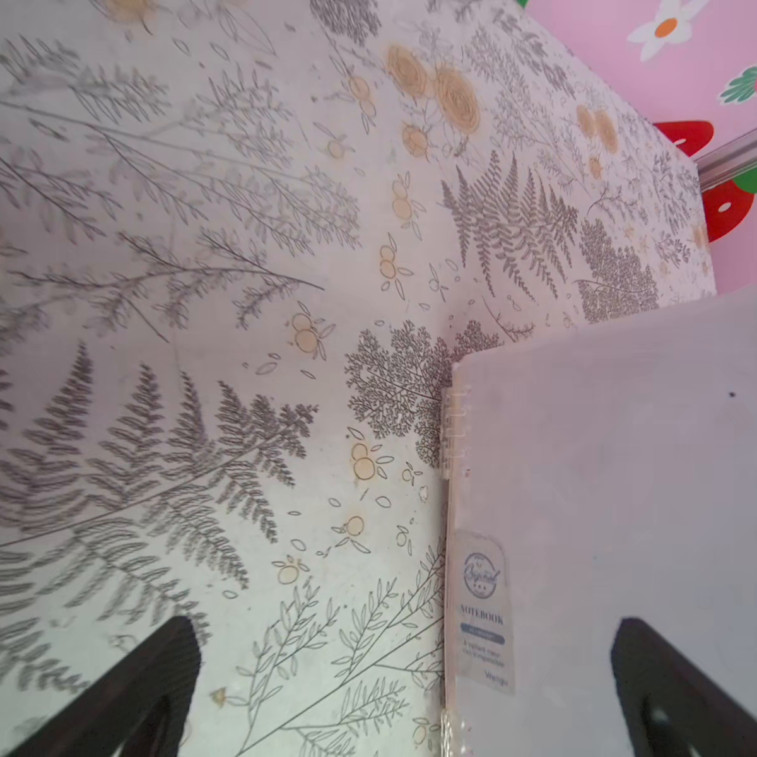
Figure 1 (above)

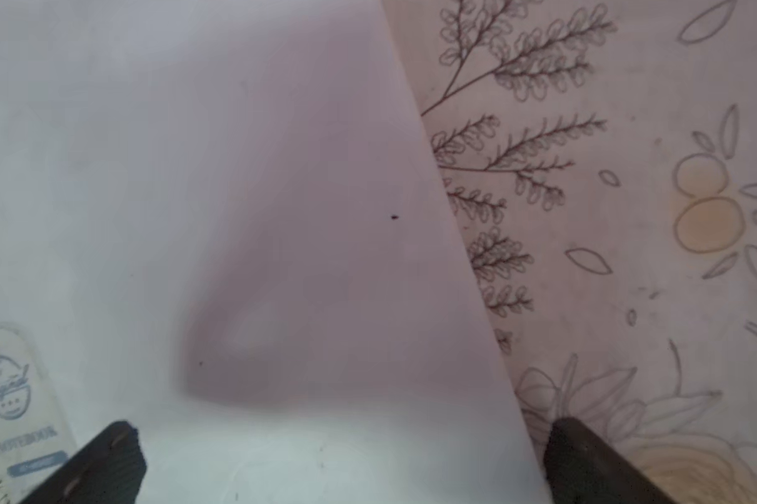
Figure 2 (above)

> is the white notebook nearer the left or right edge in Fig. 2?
left
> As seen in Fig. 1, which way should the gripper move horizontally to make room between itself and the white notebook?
left
